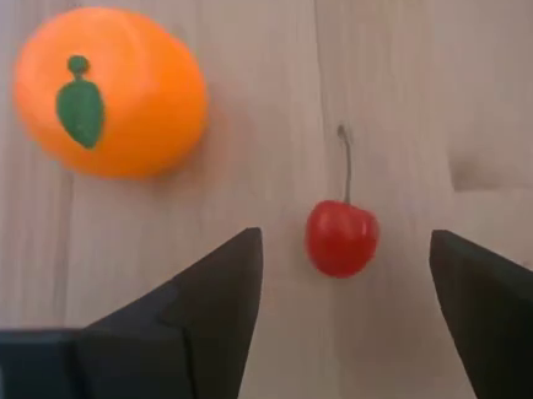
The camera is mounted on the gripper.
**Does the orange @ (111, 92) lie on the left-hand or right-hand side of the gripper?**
Left.

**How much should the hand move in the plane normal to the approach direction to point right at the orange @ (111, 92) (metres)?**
Left: 0.066 metres; up: 0.041 metres.

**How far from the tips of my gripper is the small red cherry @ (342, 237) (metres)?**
0.017 metres.

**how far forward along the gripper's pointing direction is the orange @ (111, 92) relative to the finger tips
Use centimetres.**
1.3 centimetres.

